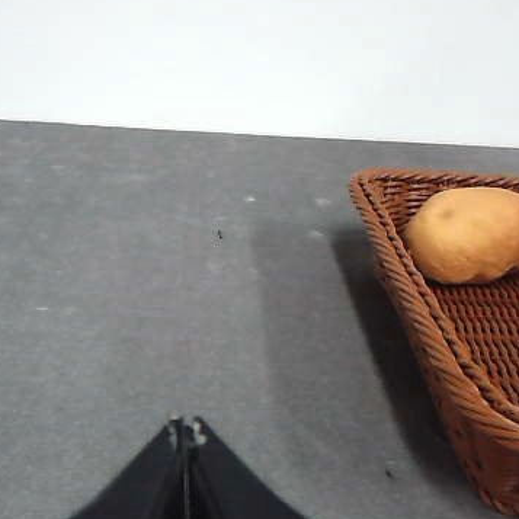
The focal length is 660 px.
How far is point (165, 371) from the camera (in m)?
0.344
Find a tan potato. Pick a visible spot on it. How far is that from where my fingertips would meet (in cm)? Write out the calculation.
Where the fingertips would meet: pixel (186, 439), depth ≈ 13.3 cm
Tan potato: pixel (474, 233), depth ≈ 39.7 cm
Forward = object depth − fingertip depth = 39.7 − 13.3 = 26.4 cm
Right of the fingertips ≈ 17.3 cm
Down from the fingertips ≈ -7.0 cm
Total distance = √(forward² + right² + down²) = √(26.4² + 17.3² + (-7.0)²) = 32.3 cm
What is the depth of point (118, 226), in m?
0.498
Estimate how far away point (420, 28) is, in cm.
68.1
